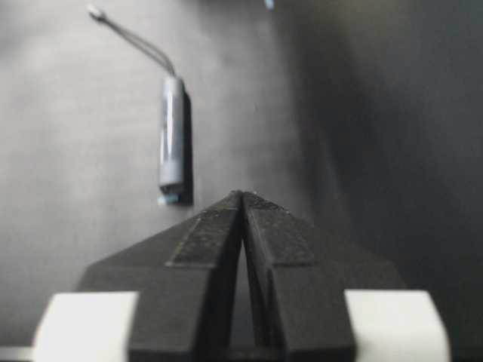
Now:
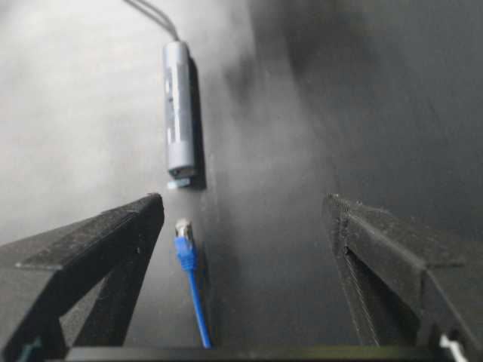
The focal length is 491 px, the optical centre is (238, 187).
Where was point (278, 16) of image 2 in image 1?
[265, 60]
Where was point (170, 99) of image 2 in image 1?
[165, 125]
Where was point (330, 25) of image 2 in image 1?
[311, 69]
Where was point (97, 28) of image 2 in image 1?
[102, 62]
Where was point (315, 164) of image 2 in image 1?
[292, 186]
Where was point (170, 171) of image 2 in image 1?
[161, 187]
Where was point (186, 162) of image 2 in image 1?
[176, 180]
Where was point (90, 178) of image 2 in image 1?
[87, 191]
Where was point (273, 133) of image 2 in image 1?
[256, 159]
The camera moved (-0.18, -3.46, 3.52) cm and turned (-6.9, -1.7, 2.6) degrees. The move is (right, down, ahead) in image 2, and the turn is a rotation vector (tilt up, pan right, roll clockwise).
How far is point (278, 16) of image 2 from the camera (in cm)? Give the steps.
Same point in image 1: (265, 60)
Lens distortion: small
Corrected for the turn = (265, 60) rotated by (6.9, 1.7, -2.6) degrees = (274, -7)
Disparity in y = -7 - 16 = -23 px
Pixels from centre = -7 - 187 = -194 px
Depth = (focal length * move down - pixels from centre * move ahead) / disparity = (491 * (-3.46) - (-194) * 3.52) / (-23) = (-1698.86 - (-682.88)) / (-23) = -1015.98 / (-23) = 44.2 cm
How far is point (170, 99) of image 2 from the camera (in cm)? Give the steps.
Same point in image 1: (165, 125)
Lens distortion: small
Corrected for the turn = (165, 125) rotated by (6.9, 1.7, -2.6) degrees = (174, 67)
Disparity in y = 67 - 99 = -32 px
Pixels from centre = 67 - 187 = -120 px
Depth = (focal length * move down - pixels from centre * move ahead) / disparity = (491 * (-3.46) - (-120) * 3.52) / (-32) = (-1698.86 - (-422.4)) / (-32) = -1276.46 / (-32) = 39.9 cm
